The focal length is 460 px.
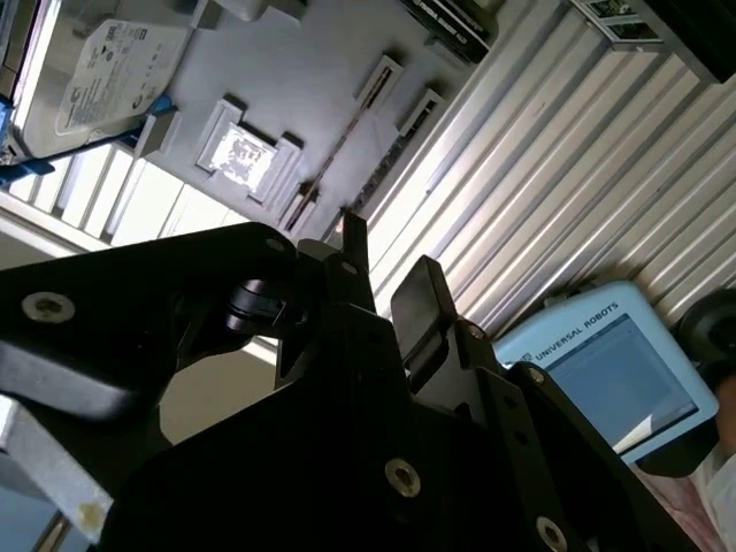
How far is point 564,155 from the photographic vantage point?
349mm

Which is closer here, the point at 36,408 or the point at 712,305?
the point at 36,408

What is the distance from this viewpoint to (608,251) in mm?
389

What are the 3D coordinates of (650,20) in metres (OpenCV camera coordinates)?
(0.125, -0.112, 0.198)

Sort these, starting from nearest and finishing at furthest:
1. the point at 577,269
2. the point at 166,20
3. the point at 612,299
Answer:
the point at 166,20 → the point at 612,299 → the point at 577,269

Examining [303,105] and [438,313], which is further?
[303,105]

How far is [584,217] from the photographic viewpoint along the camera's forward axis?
0.37 meters

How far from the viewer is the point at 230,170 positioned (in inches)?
13.05

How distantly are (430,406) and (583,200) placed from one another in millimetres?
330

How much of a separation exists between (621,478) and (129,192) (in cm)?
37.1

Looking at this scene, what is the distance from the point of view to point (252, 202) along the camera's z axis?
1.136 feet

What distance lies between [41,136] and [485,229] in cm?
30.1

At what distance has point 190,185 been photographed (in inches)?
13.70

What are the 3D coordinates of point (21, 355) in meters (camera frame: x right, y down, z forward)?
(-0.047, 0.011, 0.062)

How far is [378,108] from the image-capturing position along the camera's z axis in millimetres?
325

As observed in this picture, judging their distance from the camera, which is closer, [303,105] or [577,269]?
[303,105]

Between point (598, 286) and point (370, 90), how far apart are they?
9.60 inches

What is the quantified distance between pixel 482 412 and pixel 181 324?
0.06m

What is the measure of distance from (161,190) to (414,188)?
198 mm

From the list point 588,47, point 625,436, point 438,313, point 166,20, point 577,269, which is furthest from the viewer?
point 625,436

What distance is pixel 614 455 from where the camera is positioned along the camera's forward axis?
0.300ft

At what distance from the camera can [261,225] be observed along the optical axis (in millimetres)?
110

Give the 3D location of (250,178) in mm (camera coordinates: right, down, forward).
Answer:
(-86, -71, 335)
